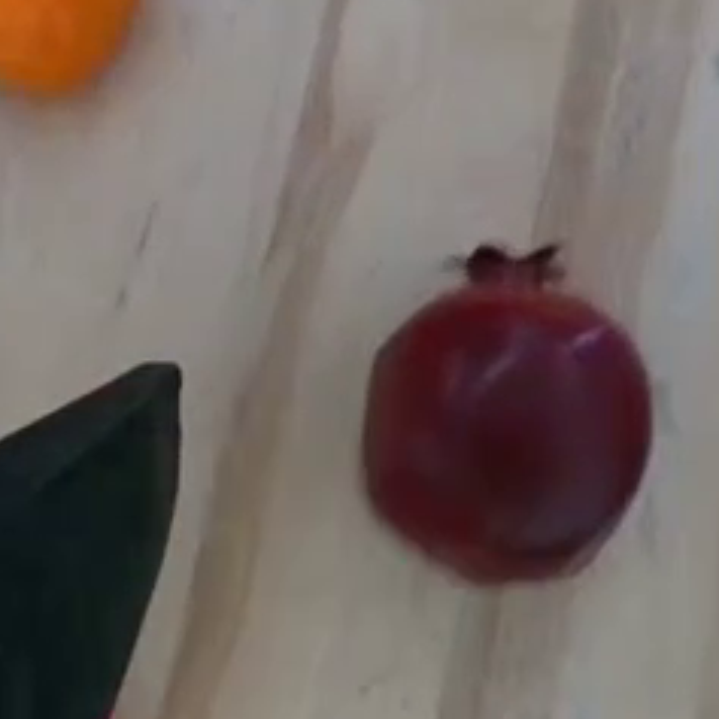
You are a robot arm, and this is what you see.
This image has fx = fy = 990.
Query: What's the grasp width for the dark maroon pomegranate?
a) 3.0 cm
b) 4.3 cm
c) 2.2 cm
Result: b
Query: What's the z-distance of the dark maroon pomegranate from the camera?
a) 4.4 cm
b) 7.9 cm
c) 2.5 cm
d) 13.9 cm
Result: d
